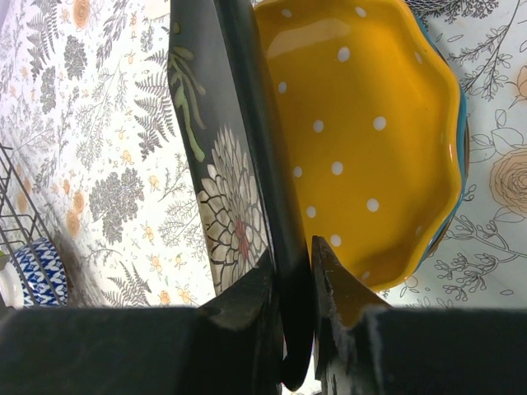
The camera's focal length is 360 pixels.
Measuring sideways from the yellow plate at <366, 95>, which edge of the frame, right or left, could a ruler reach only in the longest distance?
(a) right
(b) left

(b)

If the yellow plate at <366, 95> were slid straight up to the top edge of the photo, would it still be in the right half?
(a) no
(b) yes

(b)

